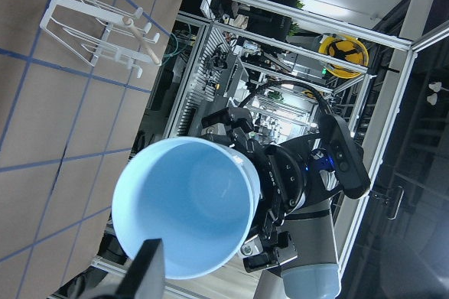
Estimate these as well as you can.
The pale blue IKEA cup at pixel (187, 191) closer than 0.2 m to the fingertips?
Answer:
Yes.
